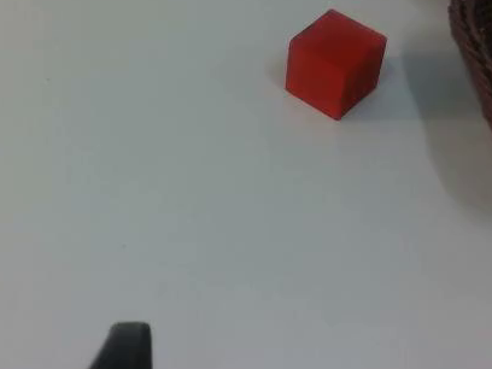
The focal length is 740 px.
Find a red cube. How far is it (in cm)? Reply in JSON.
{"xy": [335, 64], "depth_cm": 50.8}
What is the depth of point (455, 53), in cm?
58.1
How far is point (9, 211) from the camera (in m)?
0.503
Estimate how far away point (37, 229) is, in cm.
49.1
